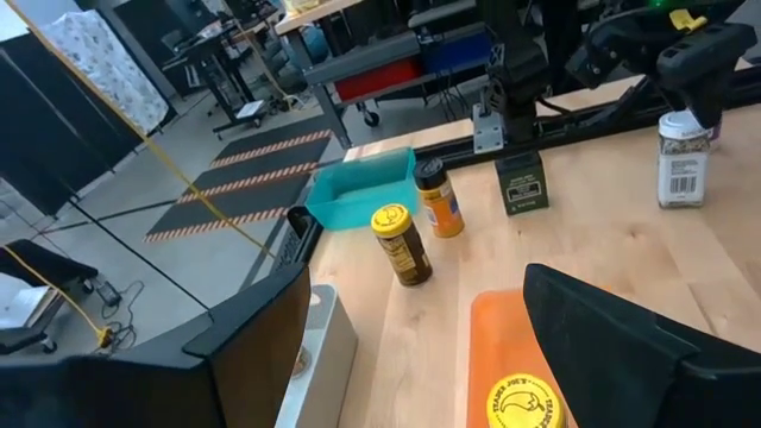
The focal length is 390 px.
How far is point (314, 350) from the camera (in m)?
0.488
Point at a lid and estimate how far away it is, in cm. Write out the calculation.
Position in the image: (429, 168)
Opposite edges: (415, 178), (444, 170)
Size in the image = sqrt((444 - 415)^2 + (178 - 170)^2) = 30 px
Real size: about 3.9 cm
Distance = focal length * real size / size in the image = 390 * 3.9 / 30 = 50.7 cm
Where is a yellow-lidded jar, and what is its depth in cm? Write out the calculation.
Position in the image: (392, 224)
Opposite edges: (386, 253), (419, 236)
Size in the image = sqrt((419 - 386)^2 + (253 - 236)^2) = 37 px
Real size: about 4.6 cm
Distance = focal length * real size / size in the image = 390 * 4.6 / 37 = 48.5 cm
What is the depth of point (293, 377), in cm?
46.8
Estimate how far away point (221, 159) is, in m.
3.779
